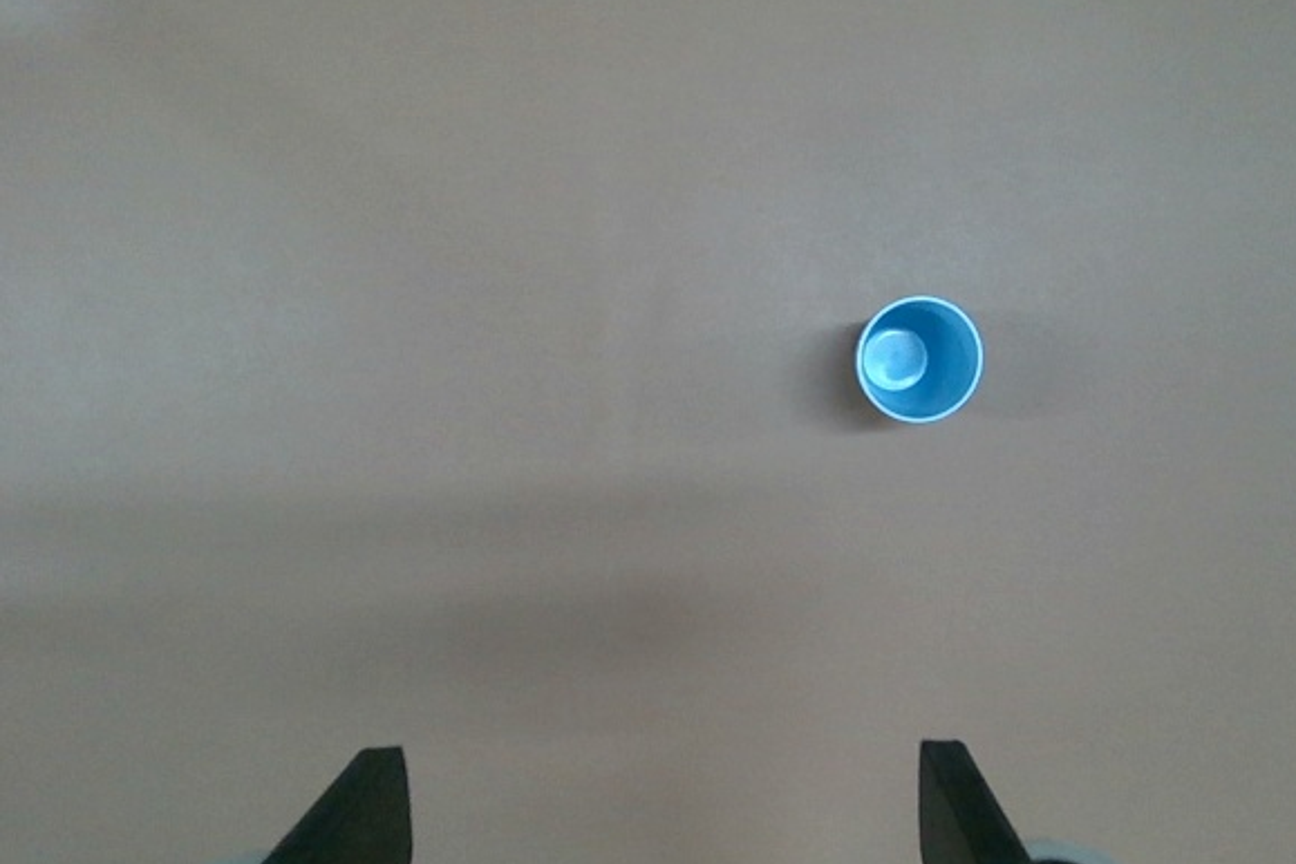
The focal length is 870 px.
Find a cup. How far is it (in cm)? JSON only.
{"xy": [918, 361], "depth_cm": 63.3}
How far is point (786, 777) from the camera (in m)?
0.690
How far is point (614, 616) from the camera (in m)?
0.683
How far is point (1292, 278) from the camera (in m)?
0.625
